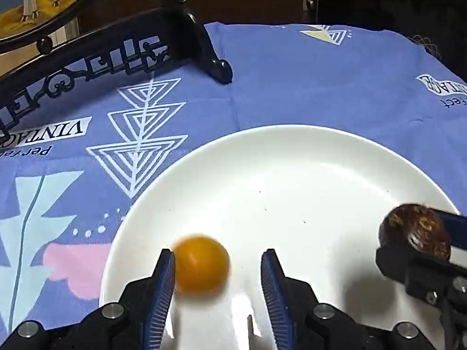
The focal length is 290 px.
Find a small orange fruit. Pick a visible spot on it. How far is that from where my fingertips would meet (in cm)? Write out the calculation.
Where the fingertips would meet: at (215, 261), depth ~ 13.1 cm
Small orange fruit: at (203, 262), depth ~ 15.3 cm
Ahead = object depth - fingertip depth = 15.3 - 13.1 = 2.2 cm
Right of the fingertips ~ -0.7 cm
Down from the fingertips ~ 0.6 cm
Total distance = sqrt(ahead**2 + right**2 + down**2) = sqrt(2.2**2 + (-0.7)**2 + 0.6**2) = 2.4 cm
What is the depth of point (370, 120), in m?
0.274
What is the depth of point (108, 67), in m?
0.312
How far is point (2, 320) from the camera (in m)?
0.162
